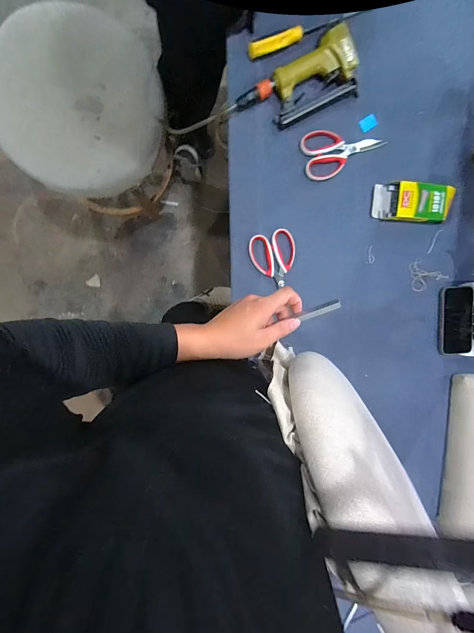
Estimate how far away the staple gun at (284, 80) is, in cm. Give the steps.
Edges: (236, 110), (348, 25)
Actual span across the line of sight ≈ 28.9 cm
Span in pixels = √((348 − 236)² + (110 − 25)²) = 141 px
Focal length ≈ 290 px
Distance = focal length × actual span / span in pixels = 290 × 28.9 / 141 = 59.4 cm
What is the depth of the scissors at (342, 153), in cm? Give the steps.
Edges: (311, 180), (377, 139)
Actual span across the line of sight ≈ 17.0 cm
Span in pixels = √((377 − 311)² + (180 − 139)²) = 78 px
Distance = focal length × actual span / span in pixels = 290 × 17.0 / 78 = 63.2 cm
